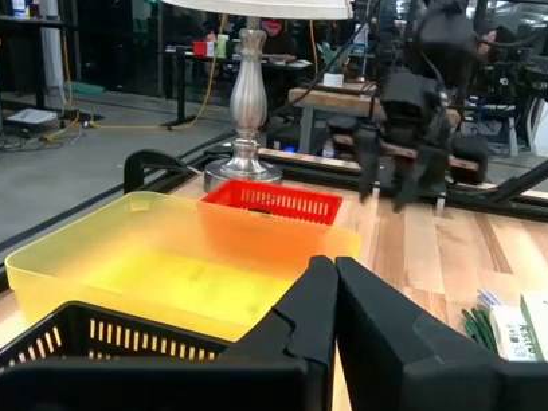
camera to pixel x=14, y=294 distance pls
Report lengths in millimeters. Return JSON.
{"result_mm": 404}
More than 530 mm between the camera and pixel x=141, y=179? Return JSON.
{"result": true}
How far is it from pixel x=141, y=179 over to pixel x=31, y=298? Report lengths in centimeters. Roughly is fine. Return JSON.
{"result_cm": 41}
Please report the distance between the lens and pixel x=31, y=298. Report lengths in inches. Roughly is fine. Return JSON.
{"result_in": 13}
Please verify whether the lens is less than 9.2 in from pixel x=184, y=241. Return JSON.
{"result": false}
